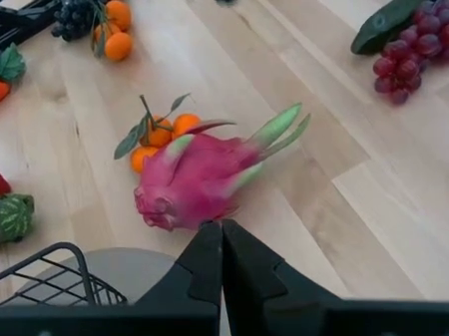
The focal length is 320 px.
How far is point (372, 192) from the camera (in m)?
0.311
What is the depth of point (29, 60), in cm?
57.9
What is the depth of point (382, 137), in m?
0.331
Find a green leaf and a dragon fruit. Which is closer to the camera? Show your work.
Green leaf: at (8, 66), depth ~ 53.1 cm
Dragon fruit: at (200, 169), depth ~ 29.2 cm
Comparison: 29.2 < 53.1
Closer: dragon fruit
